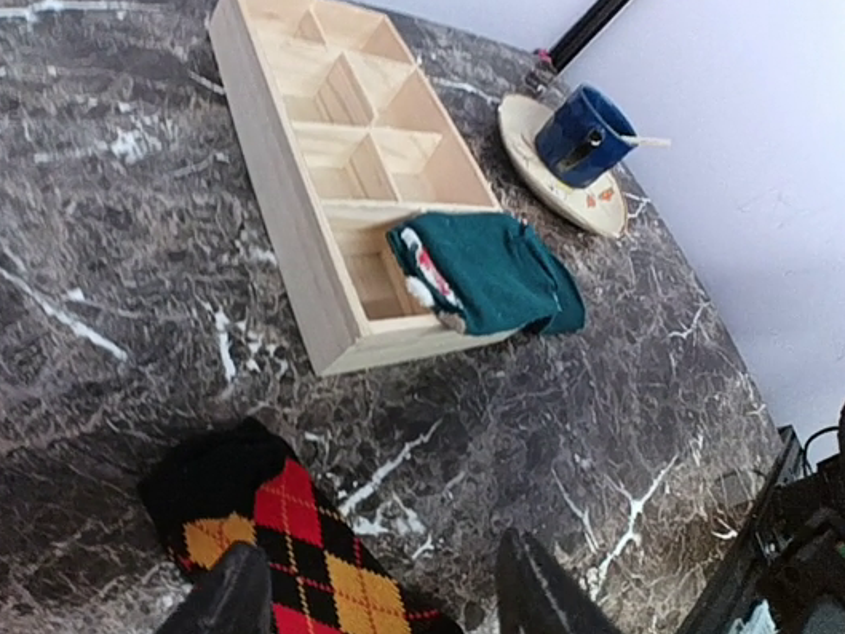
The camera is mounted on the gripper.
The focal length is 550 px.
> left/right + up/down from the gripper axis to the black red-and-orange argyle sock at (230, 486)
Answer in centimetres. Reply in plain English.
Shift 6.3 cm left and 8.8 cm down.
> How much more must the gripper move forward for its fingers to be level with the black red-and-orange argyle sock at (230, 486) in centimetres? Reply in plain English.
About 10.1 cm.
